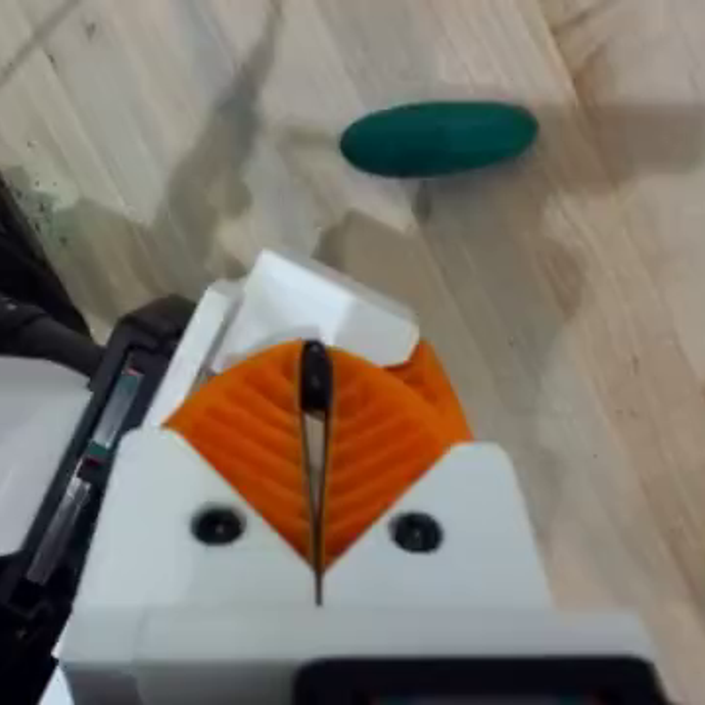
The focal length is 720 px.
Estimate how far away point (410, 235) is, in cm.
36.9
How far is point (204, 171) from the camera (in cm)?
37.9
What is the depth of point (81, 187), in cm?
39.2
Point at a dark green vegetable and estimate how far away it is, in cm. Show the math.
Pixel: (439, 138)
Endpoints: (339, 142), (535, 137)
Apparent span = √((535 − 339)² + (142 − 137)²) = 196 px
True span ≈ 9.2 cm
Depth = focal length × true span ÷ apparent span = 720 × 9.2 ÷ 196 = 33.8 cm
